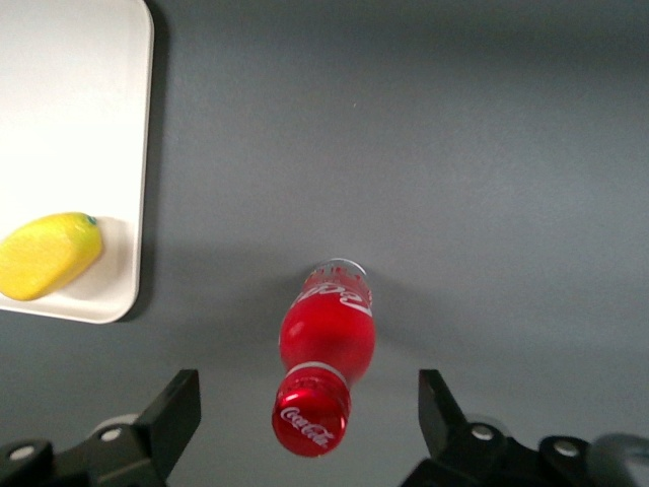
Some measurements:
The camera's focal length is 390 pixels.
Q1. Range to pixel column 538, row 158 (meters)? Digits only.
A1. 0.293

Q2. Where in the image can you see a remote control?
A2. not visible

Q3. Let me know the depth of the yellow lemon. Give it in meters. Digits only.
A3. 0.278

